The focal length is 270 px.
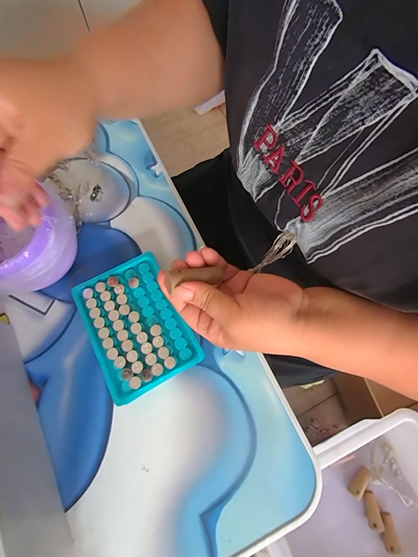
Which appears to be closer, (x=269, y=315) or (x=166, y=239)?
(x=269, y=315)

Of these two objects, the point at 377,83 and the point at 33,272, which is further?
the point at 33,272

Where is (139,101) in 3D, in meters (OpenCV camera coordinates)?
(-0.062, -0.158, 0.242)

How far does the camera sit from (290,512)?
0.243 metres

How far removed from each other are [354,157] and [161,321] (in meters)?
0.218

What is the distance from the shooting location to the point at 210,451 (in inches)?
10.08

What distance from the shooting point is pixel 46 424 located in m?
0.270

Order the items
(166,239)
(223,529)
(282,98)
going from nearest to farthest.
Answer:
(282,98) → (223,529) → (166,239)

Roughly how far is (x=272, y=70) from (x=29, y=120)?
0.172 meters

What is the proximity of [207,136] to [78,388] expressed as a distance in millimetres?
979

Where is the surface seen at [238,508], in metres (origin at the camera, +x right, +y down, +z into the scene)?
(0.027, 0.208, 0.245)

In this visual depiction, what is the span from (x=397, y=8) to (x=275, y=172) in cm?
10.8

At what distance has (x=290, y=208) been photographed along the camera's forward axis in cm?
22.4

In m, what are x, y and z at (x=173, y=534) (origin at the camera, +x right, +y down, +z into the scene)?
(-0.032, 0.227, 0.240)

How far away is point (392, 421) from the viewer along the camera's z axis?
40.4cm

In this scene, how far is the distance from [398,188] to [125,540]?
0.349 metres

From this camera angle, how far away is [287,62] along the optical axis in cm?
18.5

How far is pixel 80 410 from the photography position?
0.895 ft

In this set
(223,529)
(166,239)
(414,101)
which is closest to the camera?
(414,101)

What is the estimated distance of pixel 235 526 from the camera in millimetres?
240

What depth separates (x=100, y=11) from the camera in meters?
0.828

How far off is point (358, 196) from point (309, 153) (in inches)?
1.98

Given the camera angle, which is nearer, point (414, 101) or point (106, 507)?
point (414, 101)
